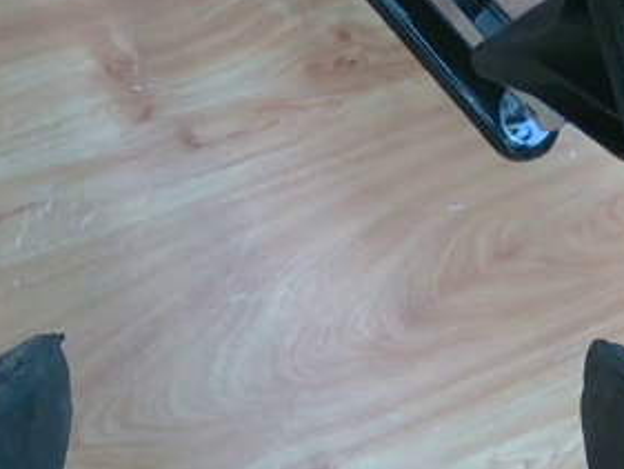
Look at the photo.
Depth estimate for the surface at x=260, y=307, please. Reply in plain English.
Answer:
37.0 cm or so.
How far off is the surface at x=252, y=32 from whoever took this picture? Reply in plain English.
Answer:
Around 37.2 cm.
I want to know how far the surface at x=252, y=32 is from the surface at x=238, y=85. Reply in plain English.
Answer:
Just about 2.2 cm.
Less than 81 cm between the lens and the surface at x=238, y=85?
Answer:
Yes.
The surface at x=398, y=30: less than 90 cm from camera?
Answer:
Yes.
Has the surface at x=32, y=258 got more than 22 cm of space between it and the camera?
Answer:
Yes.
